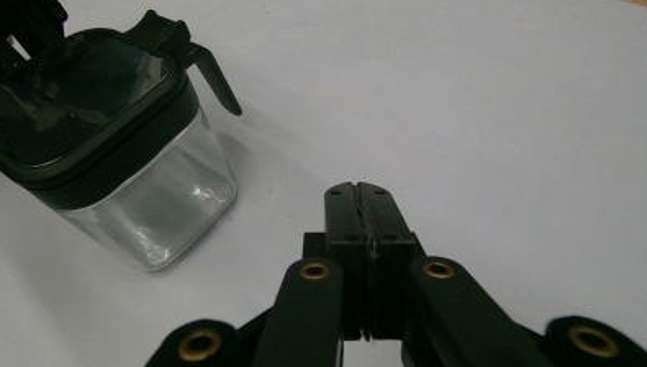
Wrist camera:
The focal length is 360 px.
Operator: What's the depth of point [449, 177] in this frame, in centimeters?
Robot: 20.6cm
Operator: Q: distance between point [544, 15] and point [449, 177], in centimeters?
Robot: 19.4cm
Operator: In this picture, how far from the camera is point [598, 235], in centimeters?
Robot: 18.0cm
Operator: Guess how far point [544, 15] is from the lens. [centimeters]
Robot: 29.3cm
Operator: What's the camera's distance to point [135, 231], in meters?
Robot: 0.158m
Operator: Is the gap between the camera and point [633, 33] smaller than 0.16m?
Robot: nope
